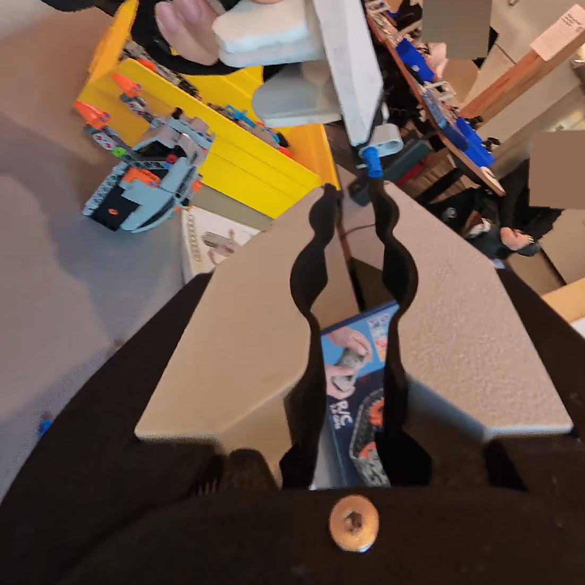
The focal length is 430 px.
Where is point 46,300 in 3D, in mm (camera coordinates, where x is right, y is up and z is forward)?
(-176, 1, 354)

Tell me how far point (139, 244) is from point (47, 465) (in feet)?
1.263

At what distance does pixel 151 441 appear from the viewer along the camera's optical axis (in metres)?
0.072

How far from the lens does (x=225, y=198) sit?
558 millimetres

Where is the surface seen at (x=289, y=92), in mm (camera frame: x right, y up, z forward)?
(-1, 93, 186)

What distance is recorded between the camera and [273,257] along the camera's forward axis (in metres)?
0.101

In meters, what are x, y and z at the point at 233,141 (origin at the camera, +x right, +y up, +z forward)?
(-0.064, 0.176, 0.479)

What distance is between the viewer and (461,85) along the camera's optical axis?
7.808 ft

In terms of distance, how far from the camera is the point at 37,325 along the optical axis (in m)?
0.341

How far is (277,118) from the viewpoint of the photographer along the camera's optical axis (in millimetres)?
184

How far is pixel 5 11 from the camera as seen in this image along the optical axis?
223 mm

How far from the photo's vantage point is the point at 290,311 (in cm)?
8.8

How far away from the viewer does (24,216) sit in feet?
1.228
